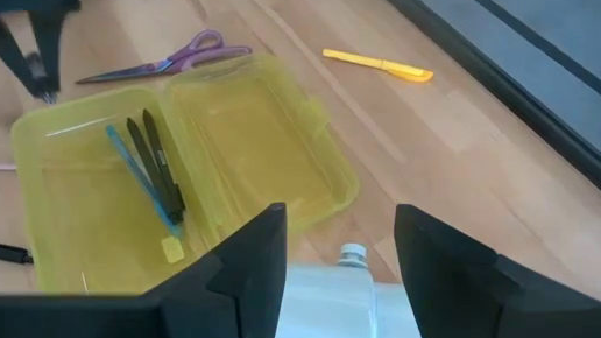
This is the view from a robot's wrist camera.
Is the spot at pixel (551, 234) or the spot at pixel (244, 92) the nearer one? The spot at pixel (551, 234)
Is the spot at pixel (287, 177) or the spot at pixel (360, 76) the nearer one? The spot at pixel (287, 177)
Is the spot at pixel (358, 0) or the spot at pixel (433, 106) the nearer one? The spot at pixel (433, 106)
Estimate depth: the spot at pixel (317, 329). A rough figure will do. Don't use digits. One hundred ninety-four millimetres
